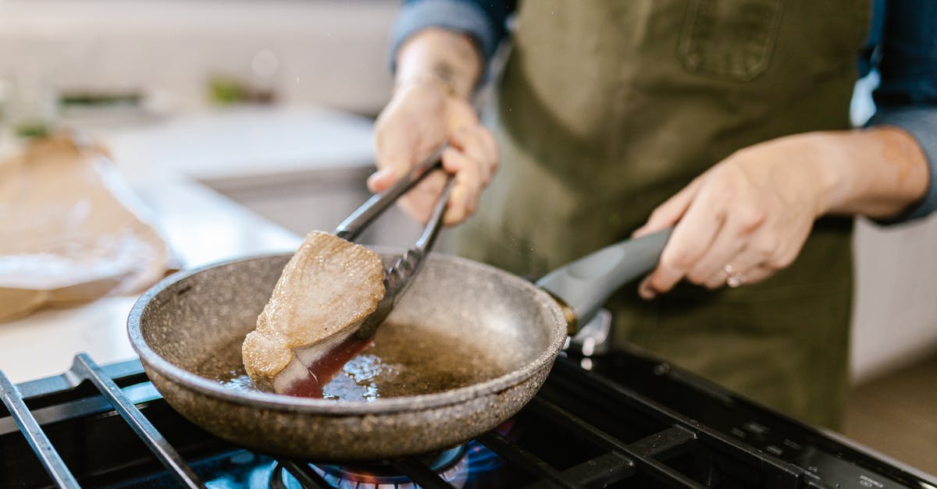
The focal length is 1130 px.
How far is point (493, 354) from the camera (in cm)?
75.7
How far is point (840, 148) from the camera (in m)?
0.891
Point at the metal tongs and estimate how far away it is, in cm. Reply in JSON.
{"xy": [411, 254], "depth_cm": 74.4}
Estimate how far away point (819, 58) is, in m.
1.015
